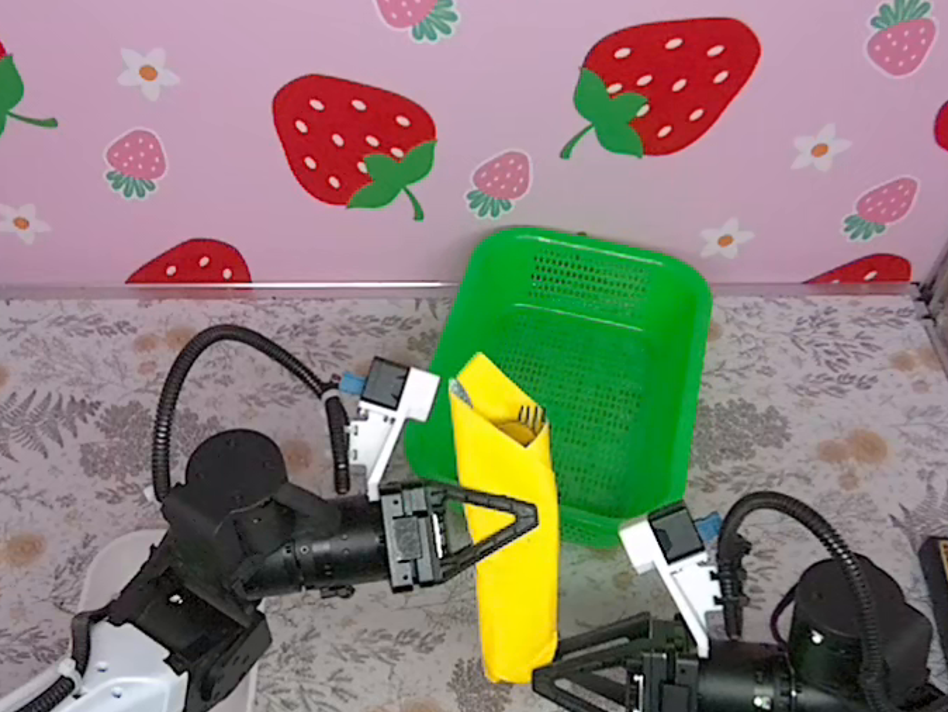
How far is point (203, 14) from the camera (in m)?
1.008
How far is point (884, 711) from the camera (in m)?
0.558
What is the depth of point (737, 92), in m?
1.077
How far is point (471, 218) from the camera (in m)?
1.204
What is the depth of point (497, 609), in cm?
66.5
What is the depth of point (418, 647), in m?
0.951
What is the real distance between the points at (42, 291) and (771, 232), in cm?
88.4
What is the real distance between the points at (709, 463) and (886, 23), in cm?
47.5
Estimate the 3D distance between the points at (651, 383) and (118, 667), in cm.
76.4
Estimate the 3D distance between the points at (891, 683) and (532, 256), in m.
0.721
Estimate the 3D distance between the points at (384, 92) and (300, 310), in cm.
28.6
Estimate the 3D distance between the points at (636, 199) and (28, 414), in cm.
72.7
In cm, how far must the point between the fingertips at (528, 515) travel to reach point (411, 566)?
9.9
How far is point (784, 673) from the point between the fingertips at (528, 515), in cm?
18.1
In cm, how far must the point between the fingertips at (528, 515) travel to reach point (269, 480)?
18.6
